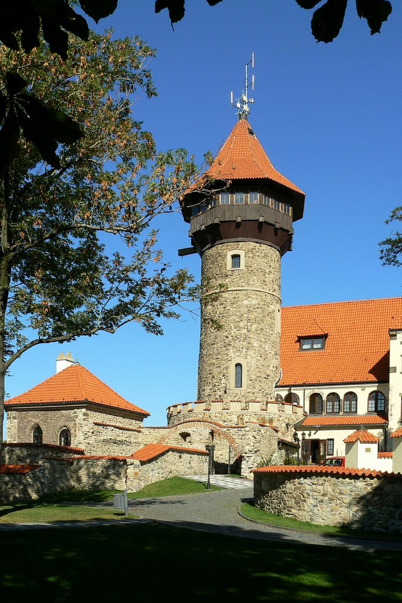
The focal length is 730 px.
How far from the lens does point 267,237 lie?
38.7 meters

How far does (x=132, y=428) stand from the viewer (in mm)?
34438

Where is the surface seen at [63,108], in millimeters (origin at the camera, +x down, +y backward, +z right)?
(-4696, -17750, -3338)

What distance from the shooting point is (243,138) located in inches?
1657

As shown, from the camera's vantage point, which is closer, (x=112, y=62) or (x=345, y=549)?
(x=345, y=549)

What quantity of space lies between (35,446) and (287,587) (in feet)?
62.6

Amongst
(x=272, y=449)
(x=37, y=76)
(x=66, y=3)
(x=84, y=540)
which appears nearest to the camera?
(x=66, y=3)

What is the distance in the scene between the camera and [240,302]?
3769 cm

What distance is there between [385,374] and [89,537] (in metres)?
26.9

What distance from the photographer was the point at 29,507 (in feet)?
70.2

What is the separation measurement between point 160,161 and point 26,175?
343 cm

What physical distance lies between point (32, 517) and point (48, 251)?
22.8 feet

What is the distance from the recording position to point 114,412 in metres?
34.8

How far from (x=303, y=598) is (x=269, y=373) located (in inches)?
1132

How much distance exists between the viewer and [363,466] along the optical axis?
2142 cm

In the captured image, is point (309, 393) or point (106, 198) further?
point (309, 393)

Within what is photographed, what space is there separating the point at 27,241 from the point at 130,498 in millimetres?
10147

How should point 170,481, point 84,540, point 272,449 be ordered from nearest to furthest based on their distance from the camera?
point 84,540, point 170,481, point 272,449

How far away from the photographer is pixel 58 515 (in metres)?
18.9

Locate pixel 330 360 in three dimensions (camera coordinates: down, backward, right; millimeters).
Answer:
(3283, -40969, 7275)

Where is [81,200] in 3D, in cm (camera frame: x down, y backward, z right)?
(-261, -1889, -308)

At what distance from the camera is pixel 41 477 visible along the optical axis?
25188 mm

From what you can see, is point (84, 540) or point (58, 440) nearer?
point (84, 540)
